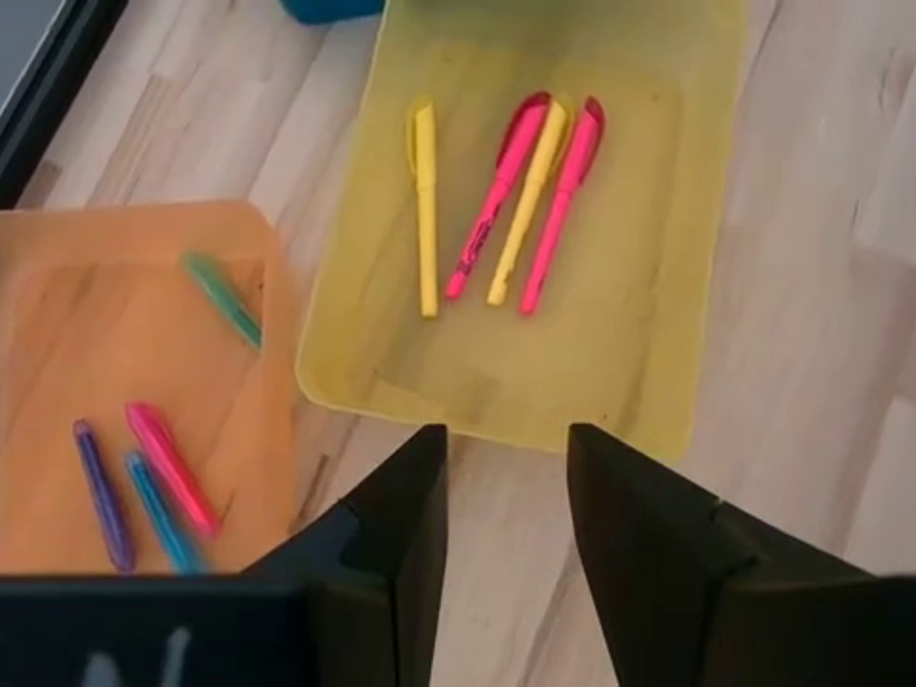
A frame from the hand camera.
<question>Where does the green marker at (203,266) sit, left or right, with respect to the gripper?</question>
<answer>left</answer>
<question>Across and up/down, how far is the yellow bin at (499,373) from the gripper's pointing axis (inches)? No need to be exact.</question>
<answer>right 1 inch, down 3 inches</answer>
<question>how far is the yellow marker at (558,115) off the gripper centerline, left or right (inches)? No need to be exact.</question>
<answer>right 2 inches</answer>
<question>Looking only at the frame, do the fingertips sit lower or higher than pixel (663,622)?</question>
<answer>higher</answer>
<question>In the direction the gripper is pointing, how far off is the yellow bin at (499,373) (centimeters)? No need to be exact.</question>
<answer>roughly 23 centimeters</answer>
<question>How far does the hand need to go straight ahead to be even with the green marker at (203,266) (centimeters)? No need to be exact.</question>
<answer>roughly 26 centimeters</answer>
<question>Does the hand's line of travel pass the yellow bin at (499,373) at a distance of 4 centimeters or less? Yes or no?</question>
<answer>no</answer>
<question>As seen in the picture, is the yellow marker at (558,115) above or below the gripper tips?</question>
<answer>above</answer>
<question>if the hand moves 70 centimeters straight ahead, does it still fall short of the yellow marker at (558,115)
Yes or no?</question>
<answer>no</answer>
